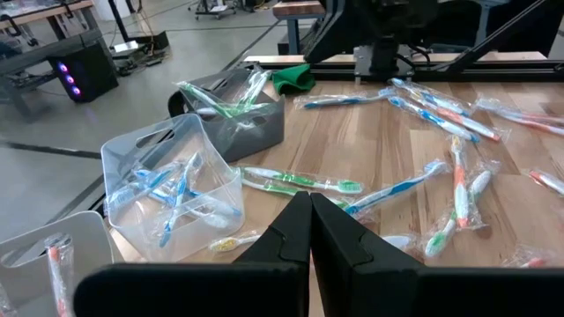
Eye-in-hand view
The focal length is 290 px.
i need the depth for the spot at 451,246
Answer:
303mm
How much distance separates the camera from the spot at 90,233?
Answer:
291mm
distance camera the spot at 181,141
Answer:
453mm
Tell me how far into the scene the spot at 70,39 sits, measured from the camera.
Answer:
3042mm
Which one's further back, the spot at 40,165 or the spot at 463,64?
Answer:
the spot at 40,165
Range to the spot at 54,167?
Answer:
2077mm
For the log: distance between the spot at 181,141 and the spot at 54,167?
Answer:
2229mm
